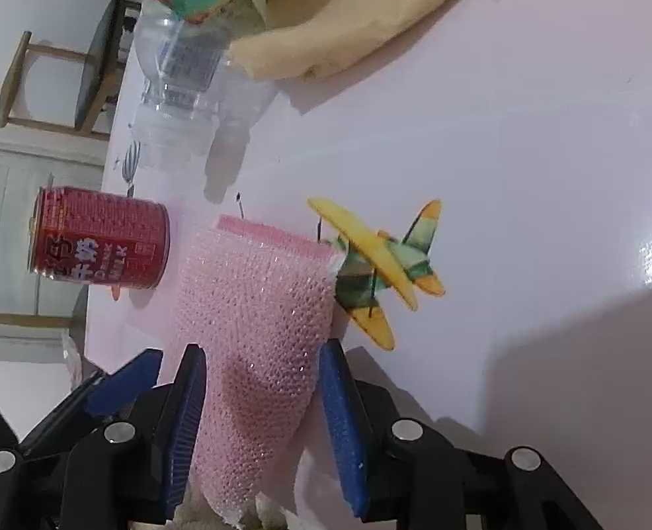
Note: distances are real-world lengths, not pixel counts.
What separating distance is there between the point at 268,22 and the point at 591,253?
158mm

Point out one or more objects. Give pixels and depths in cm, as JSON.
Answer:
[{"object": "pouch", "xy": [256, 349], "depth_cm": 14.2}, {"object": "yellow toy plane", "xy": [383, 270], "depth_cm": 13.5}]

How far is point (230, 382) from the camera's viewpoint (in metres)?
0.15

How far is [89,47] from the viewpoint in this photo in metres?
1.21

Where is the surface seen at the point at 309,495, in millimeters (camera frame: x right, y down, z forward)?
(-3, 94, 147)

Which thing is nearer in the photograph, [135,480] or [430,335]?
[135,480]

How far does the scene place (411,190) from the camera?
12.9cm

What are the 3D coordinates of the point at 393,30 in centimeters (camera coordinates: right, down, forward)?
(2.7, -8.1, 12.4)

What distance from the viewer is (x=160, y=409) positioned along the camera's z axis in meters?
0.08

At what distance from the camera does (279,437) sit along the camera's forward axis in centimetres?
14.5

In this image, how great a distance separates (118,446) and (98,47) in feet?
4.54

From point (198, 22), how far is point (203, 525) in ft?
1.02

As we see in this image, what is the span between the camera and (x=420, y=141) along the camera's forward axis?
0.13 metres

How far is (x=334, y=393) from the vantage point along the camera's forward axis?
0.334 ft

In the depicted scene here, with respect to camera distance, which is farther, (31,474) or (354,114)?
(354,114)

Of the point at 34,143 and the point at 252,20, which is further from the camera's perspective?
the point at 34,143

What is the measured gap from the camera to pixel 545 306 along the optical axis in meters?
0.10

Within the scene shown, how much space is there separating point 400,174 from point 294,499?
5.35 inches
